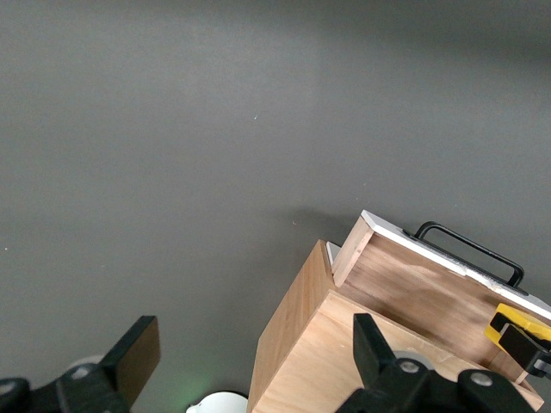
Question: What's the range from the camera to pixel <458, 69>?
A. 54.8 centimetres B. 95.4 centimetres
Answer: A.

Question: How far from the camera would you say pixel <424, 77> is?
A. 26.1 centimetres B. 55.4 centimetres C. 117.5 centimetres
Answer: B.

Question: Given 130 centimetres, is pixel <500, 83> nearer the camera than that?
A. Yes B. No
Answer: A.

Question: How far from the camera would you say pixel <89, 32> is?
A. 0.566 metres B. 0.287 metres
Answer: A.

